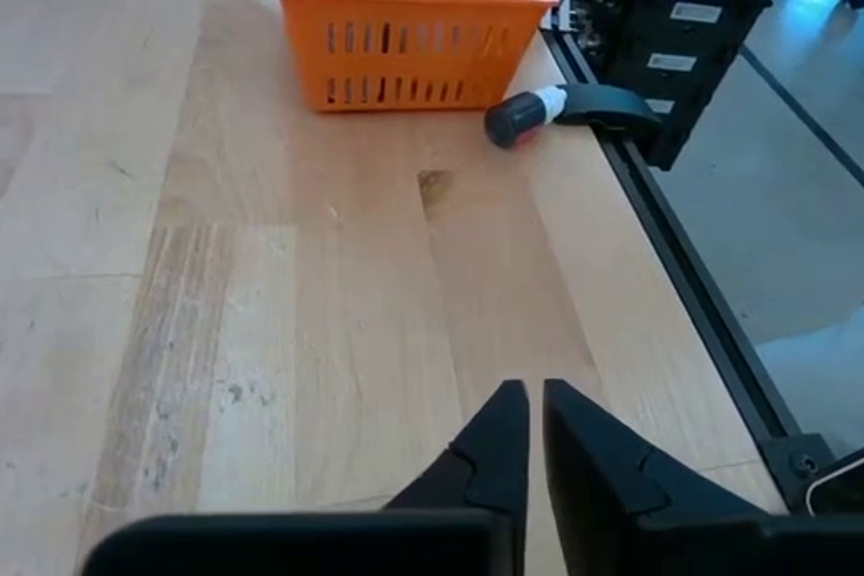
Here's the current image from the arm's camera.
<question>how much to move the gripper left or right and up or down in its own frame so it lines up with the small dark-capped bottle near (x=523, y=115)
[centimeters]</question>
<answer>The gripper should go 0.8 centimeters to the right and 5.3 centimeters up.</answer>
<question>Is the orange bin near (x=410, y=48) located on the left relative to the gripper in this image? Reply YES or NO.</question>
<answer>YES</answer>
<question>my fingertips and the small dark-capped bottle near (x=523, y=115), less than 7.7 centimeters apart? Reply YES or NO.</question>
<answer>NO</answer>
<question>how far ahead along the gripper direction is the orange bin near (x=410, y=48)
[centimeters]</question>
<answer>14.1 centimeters along the approach axis.</answer>
